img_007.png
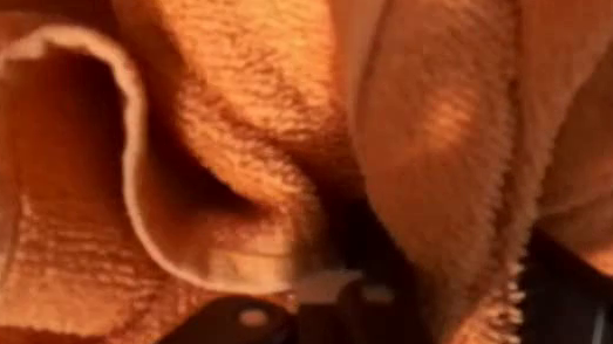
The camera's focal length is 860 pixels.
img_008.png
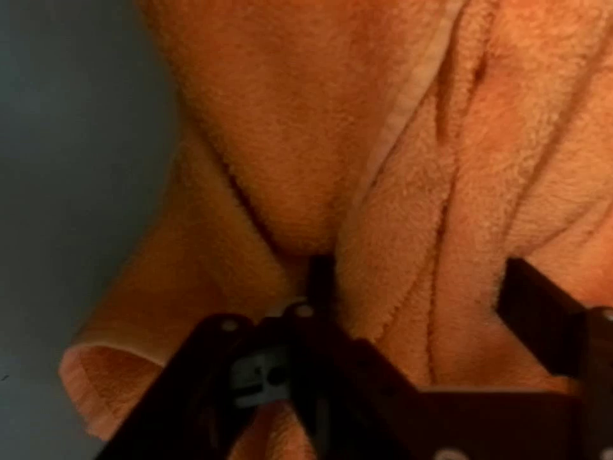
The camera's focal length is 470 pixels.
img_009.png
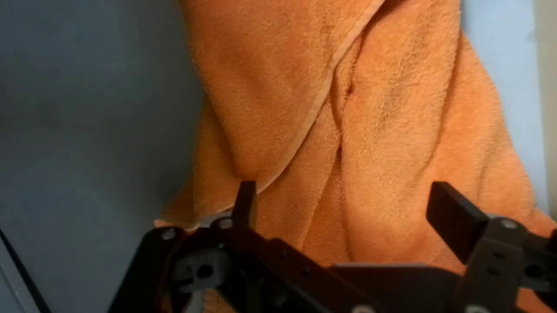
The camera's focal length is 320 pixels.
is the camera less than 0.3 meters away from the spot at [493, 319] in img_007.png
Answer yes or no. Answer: Yes.
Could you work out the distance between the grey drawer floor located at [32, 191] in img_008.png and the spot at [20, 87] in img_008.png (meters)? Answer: Roughly 0.036 meters.
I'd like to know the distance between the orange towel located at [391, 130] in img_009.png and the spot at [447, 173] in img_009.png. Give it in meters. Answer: Roughly 0.047 meters.
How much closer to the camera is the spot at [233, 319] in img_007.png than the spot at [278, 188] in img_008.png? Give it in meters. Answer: 0.022 meters.
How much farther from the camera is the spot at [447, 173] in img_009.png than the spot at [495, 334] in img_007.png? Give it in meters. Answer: 0.062 meters.
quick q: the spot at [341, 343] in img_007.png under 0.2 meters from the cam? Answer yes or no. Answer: Yes.
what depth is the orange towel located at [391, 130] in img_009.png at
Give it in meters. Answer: Roughly 0.195 meters.
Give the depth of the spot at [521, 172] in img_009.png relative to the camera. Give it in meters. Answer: Roughly 0.217 meters.
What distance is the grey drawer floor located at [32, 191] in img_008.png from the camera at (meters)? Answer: Roughly 0.177 meters.
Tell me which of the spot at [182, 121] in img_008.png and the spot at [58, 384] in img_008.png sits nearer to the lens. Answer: The spot at [182, 121] in img_008.png.
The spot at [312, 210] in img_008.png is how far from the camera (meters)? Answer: Roughly 0.143 meters.
